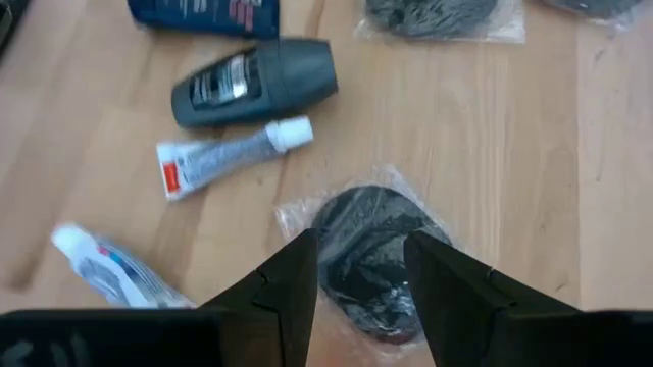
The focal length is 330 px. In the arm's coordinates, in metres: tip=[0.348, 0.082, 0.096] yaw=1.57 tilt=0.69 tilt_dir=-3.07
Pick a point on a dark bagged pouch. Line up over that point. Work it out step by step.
Dark bagged pouch: at (369, 259)
Spot straight below the gripper: (355, 266)
Gap right in the picture ≈ 0.008 m
Gap up in the picture ≈ 0.004 m
Picture right, in the arm's axes = (cos(yaw), sin(yaw)) = (cos(1.57), sin(1.57)) = (0.001, 1.000)
Picture up, in the arm's axes = (-sin(yaw), cos(yaw)) = (-1.000, 0.001)
Move = gap right * picture right + gap up * picture up = 0.008 * (0.001, 1.000) + 0.004 * (-1.000, 0.001) = (-0.004, 0.008) m
Goal = tip + move = (0.348, 0.082) + (-0.004, 0.008) = (0.344, 0.090) m
Distance to move = sqrt((-0.004)^2 + 0.008^2) = 0.009 m
Lined up before the move (within 0.02 m)? 0.009 < 0.02, so yes
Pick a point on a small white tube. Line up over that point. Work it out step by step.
Small white tube: at (230, 156)
Spot straight below the gripper: (355, 266)
Gap right in the picture ≈ -0.072 m
Gap up in the picture ≈ 0.062 m
Picture right, in the arm's axes = (cos(yaw), sin(yaw)) = (cos(1.57), sin(1.57)) = (0.001, 1.000)
Picture up, in the arm's axes = (-sin(yaw), cos(yaw)) = (-1.000, 0.001)
Move = gap right * picture right + gap up * picture up = -0.072 * (0.001, 1.000) + 0.062 * (-1.000, 0.001) = (-0.062, -0.072) m
Goal = tip + move = (0.348, 0.082) + (-0.062, -0.072) = (0.286, 0.010) m
Distance to move = sqrt((-0.062)^2 + (-0.072)^2) = 0.095 m
Lined up before the move (within 0.02 m)? 0.095 >= 0.02, so no
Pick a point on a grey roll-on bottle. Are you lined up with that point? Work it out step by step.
Grey roll-on bottle: at (256, 80)
Spot straight below the gripper: (355, 266)
Gap right in the picture ≈ -0.055 m
Gap up in the picture ≈ 0.102 m
Picture right, in the arm's axes = (cos(yaw), sin(yaw)) = (cos(1.57), sin(1.57)) = (0.001, 1.000)
Picture up, in the arm's axes = (-sin(yaw), cos(yaw)) = (-1.000, 0.001)
Move = gap right * picture right + gap up * picture up = -0.055 * (0.001, 1.000) + 0.102 * (-1.000, 0.001) = (-0.102, -0.055) m
Goal = tip + move = (0.348, 0.082) + (-0.102, -0.055) = (0.246, 0.027) m
Distance to move = sqrt((-0.102)^2 + (-0.055)^2) = 0.116 m
Lined up (within 0.02 m)? 0.116 >= 0.02, so no
